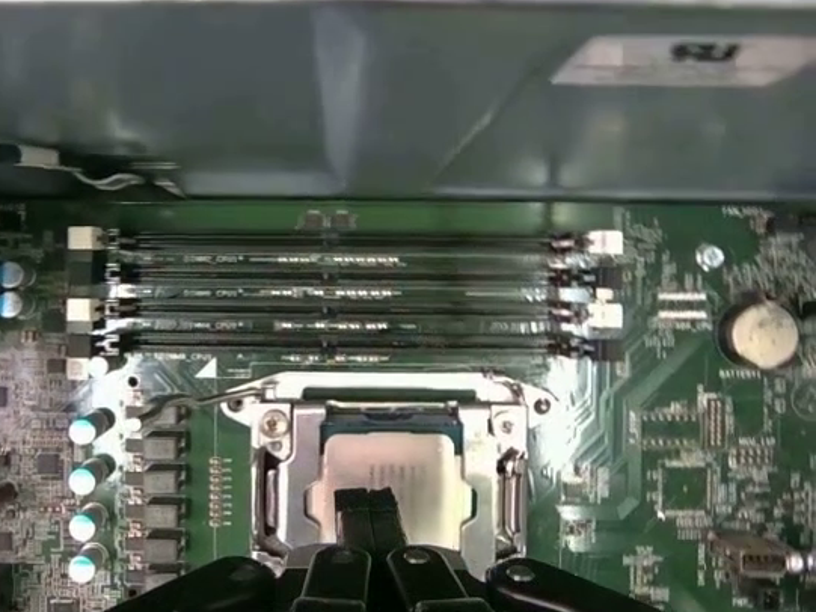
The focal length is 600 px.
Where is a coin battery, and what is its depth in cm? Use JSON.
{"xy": [759, 330], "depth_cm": 17.8}
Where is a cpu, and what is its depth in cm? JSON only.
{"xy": [394, 460], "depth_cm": 17.6}
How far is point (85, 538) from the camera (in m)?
0.177
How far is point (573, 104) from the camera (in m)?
0.094
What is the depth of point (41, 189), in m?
0.175
